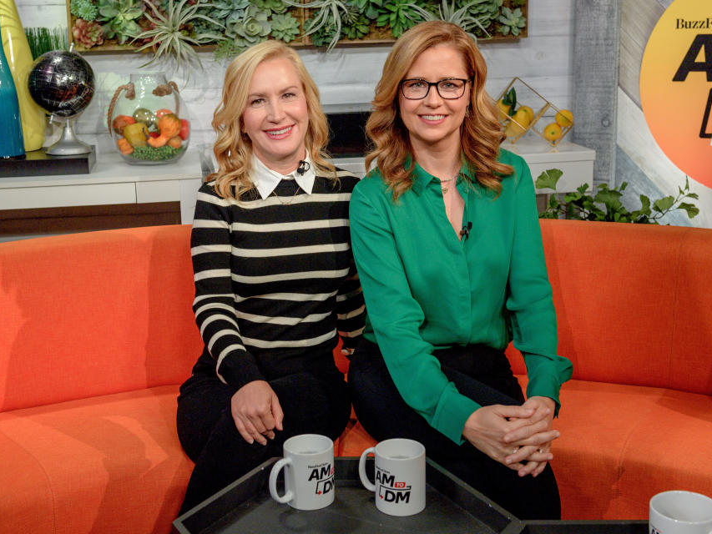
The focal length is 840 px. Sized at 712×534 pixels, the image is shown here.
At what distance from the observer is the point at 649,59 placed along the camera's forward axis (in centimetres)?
342

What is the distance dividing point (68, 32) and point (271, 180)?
1749 mm

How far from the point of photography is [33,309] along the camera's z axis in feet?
7.09

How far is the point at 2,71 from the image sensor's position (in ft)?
10.0

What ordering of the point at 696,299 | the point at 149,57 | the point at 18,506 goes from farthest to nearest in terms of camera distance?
the point at 149,57
the point at 696,299
the point at 18,506

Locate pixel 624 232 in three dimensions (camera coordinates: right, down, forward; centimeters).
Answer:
(73, -9, 228)

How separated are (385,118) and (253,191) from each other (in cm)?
36

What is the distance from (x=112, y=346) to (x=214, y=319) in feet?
1.59

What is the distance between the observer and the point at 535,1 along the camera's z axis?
362cm

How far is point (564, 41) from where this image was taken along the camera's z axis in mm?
3665

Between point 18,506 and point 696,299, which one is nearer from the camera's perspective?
point 18,506

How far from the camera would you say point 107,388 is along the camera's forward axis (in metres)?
2.26

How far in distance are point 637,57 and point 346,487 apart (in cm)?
259

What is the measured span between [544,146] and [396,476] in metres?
2.40

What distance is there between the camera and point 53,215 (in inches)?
141

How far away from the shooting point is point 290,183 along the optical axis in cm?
205

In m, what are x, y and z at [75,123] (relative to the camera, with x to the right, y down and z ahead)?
(-1.15, -0.59, 3.46)

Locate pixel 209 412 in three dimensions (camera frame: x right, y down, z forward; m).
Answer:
(-0.33, 0.33, 1.88)

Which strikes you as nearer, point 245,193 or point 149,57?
point 245,193

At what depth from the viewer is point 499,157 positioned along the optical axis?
204cm

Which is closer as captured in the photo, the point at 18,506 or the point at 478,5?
the point at 18,506

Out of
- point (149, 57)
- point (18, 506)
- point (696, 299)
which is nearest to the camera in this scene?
point (18, 506)

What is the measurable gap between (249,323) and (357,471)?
58 cm
